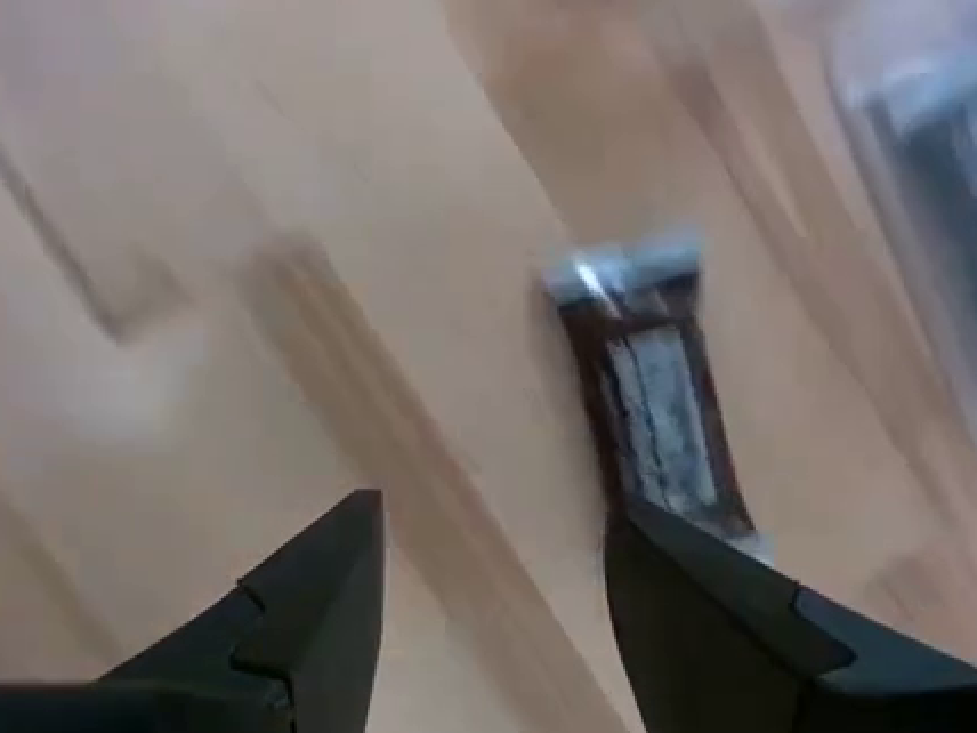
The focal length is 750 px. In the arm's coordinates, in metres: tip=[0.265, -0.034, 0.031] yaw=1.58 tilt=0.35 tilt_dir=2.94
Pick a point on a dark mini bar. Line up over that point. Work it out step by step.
Dark mini bar: at (656, 412)
Spot straight below the gripper: (479, 494)
Gap right in the image ≈ 0.035 m
Gap up in the image ≈ 0.017 m
Image right, in the arm's axes = (cos(yaw), sin(yaw)) = (cos(1.58), sin(1.58)) = (-0.009, 1.000)
Image up, in the arm's axes = (-sin(yaw), cos(yaw)) = (-1.000, -0.009)
Move = gap right · image right + gap up · image up = 0.035 · (-0.009, 1.000) + 0.017 · (-1.000, -0.009) = (-0.017, 0.035) m
New position = tip + move = (0.265, -0.034) + (-0.017, 0.035) = (0.248, 0.001) m
Length of the move = √((-0.017)² + 0.035²) = 0.039 m
Already lined up (within 0.02 m)? 0.039 ≥ 0.02, so no
